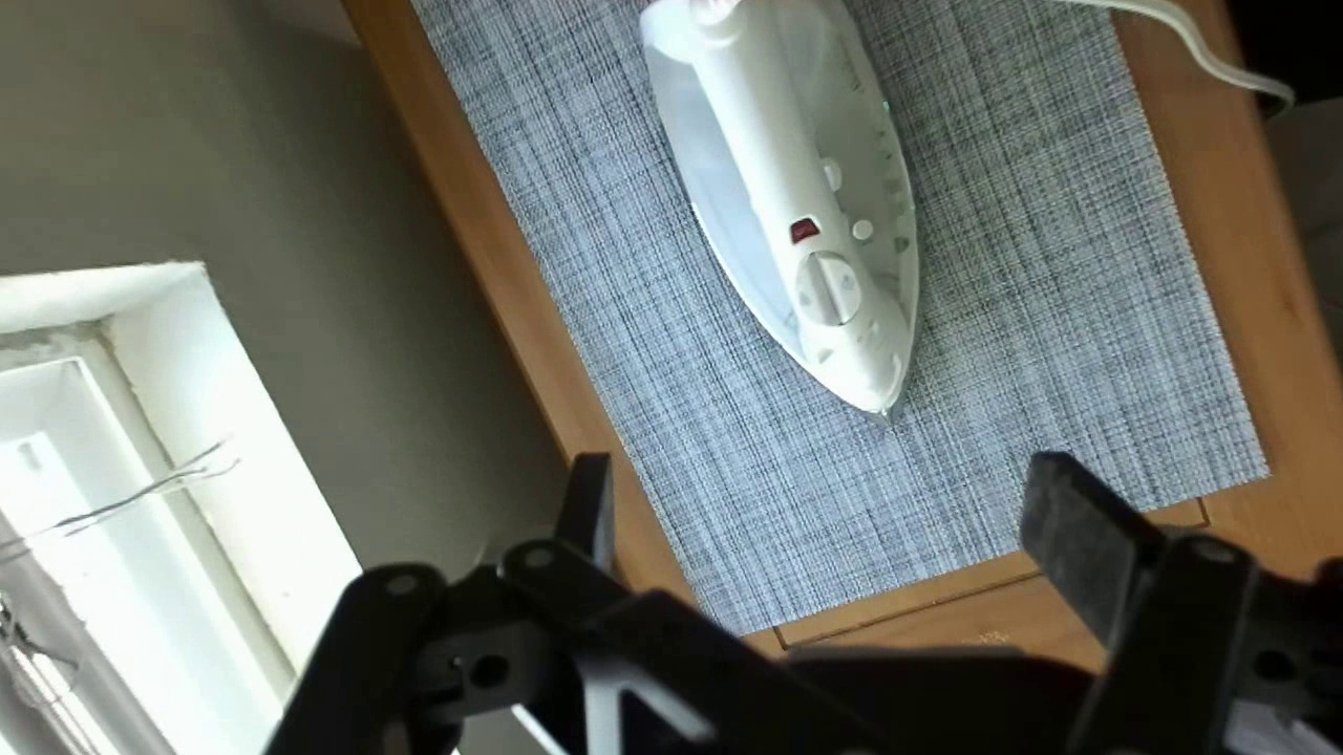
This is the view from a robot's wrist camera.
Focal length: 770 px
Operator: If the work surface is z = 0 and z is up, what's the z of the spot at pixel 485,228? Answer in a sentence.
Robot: Its height is 0.0cm.
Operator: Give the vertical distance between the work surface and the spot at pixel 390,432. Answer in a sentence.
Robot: It's 4.1cm up.
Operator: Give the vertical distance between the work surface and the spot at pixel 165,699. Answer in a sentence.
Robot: It's 16.8cm up.
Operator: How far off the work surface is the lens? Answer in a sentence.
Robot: The camera is at 44.9cm.
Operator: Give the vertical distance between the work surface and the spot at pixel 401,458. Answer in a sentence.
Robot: It's 4.4cm up.
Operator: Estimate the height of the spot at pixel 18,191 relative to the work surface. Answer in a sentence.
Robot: Its height is 17.1cm.
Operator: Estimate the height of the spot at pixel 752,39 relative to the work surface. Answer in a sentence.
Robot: It's 12.9cm up.
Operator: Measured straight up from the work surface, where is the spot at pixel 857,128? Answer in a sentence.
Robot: Its height is 4.8cm.
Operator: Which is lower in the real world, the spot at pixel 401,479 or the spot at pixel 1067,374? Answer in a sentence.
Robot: The spot at pixel 1067,374 is lower.
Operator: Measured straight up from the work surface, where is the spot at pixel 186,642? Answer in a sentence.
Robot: It's 14.8cm up.
